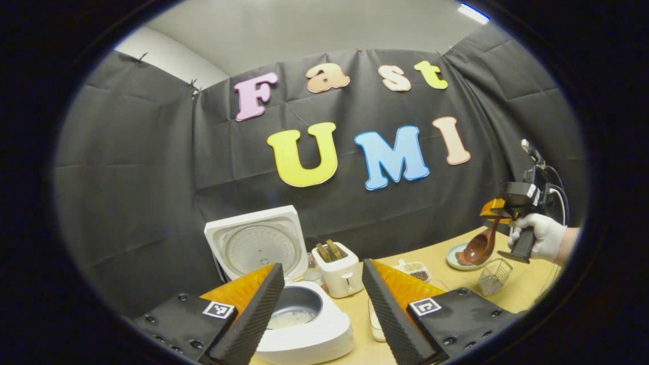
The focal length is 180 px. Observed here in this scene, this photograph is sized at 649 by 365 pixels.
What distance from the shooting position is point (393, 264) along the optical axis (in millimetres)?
654

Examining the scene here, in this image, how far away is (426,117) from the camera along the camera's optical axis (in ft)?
2.686

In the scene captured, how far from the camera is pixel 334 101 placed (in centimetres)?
90.4

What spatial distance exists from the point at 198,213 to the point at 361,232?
907 mm

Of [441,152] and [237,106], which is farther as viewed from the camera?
[237,106]

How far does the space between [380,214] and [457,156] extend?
560 mm

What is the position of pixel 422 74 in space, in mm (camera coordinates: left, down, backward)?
(-642, -792, -830)

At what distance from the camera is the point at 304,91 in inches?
35.89

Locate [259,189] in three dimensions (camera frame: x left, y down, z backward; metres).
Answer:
(0.333, 0.042, -0.871)

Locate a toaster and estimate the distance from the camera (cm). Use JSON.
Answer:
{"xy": [341, 270], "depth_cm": 52.0}

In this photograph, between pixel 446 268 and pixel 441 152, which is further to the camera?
pixel 441 152

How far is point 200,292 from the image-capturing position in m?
0.604

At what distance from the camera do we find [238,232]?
398 mm

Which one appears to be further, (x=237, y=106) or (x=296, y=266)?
(x=237, y=106)

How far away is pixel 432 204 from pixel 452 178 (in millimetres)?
191

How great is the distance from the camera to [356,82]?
90.0 centimetres

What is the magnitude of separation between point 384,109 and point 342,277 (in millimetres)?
927

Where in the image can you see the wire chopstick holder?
(493, 277)

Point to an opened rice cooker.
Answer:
(297, 320)

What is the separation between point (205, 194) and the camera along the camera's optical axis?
0.860 m
